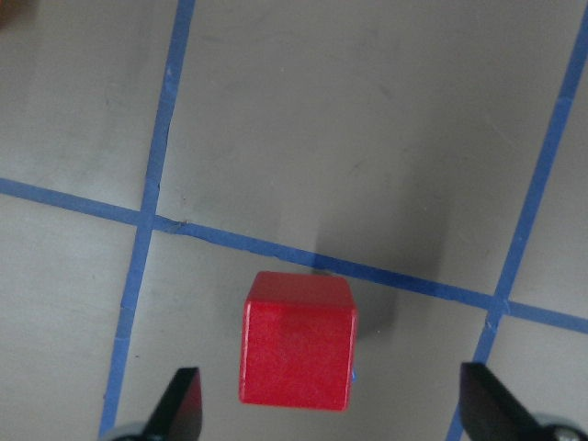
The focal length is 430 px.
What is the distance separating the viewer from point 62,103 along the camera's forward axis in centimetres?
26.5

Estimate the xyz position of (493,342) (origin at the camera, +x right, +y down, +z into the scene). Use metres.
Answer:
(0.132, 0.081, 0.284)

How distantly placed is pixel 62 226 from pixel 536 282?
0.309m

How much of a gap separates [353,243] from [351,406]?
11.4cm

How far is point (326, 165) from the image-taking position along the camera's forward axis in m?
0.268

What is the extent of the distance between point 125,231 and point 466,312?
0.229 meters

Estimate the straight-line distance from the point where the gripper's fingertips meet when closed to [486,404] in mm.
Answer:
57

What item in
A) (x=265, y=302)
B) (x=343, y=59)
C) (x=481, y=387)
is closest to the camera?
(x=481, y=387)

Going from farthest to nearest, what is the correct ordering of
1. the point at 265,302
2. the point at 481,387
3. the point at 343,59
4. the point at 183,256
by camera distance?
the point at 183,256, the point at 343,59, the point at 265,302, the point at 481,387

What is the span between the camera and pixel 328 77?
10.26 inches

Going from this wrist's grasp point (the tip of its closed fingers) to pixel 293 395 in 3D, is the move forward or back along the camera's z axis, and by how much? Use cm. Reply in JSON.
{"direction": "forward", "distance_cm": 3.4}

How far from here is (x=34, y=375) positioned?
0.962 feet

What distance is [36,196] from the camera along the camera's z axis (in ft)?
0.899

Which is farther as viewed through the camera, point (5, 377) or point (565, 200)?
point (5, 377)

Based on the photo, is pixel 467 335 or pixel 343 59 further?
pixel 467 335

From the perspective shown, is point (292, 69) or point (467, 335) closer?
point (292, 69)

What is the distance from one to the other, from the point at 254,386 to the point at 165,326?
0.380 ft

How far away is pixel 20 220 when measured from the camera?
27.7cm

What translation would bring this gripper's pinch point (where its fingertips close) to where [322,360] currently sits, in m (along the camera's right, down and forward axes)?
(0.000, 0.005, 0.031)

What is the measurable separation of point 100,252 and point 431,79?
0.774 ft

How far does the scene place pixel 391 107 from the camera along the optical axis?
0.262 m

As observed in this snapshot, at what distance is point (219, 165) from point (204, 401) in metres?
0.162

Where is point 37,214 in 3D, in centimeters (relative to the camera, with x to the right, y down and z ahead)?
(-16.7, -0.4, 27.6)

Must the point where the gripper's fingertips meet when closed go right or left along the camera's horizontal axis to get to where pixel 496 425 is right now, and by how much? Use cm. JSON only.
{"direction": "right", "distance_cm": 4.4}

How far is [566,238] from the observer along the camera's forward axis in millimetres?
273

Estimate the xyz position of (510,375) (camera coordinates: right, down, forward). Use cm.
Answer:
(14.5, 10.5, 28.8)

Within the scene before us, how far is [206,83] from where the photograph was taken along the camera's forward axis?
0.860ft
